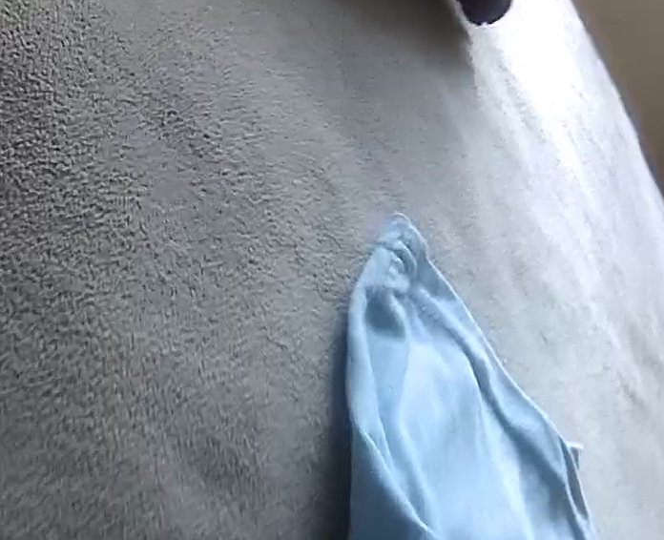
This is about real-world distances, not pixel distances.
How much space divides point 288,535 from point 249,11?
167 mm

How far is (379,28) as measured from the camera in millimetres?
311

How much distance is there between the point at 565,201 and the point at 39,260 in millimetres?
427

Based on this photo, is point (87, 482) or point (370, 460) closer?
point (87, 482)

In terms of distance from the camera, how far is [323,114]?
250 millimetres

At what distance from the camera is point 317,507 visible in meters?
0.19

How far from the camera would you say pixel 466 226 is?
0.33m

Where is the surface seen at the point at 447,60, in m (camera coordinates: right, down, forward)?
(0.060, -0.115, 0.371)

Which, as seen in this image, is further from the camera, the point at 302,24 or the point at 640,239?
the point at 640,239

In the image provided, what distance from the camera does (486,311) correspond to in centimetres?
31.8

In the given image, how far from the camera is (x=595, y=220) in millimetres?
577

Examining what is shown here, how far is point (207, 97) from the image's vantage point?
20.2 cm

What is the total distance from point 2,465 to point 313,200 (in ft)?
0.44

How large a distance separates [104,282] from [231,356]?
4.1 centimetres

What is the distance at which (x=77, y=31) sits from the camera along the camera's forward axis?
0.17m

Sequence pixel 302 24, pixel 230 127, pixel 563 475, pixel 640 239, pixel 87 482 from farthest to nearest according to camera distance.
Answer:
pixel 640 239 > pixel 563 475 > pixel 302 24 > pixel 230 127 > pixel 87 482

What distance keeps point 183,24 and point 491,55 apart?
11.40 inches

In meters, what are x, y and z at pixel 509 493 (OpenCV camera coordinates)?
(0.071, 0.088, 0.268)

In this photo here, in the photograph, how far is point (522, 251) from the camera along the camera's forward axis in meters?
0.38

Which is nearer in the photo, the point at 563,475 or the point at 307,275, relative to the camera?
the point at 307,275

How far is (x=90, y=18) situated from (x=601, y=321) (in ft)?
1.43

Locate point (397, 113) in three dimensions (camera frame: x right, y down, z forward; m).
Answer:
(0.027, -0.068, 0.300)

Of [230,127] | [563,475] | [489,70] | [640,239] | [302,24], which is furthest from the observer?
[640,239]
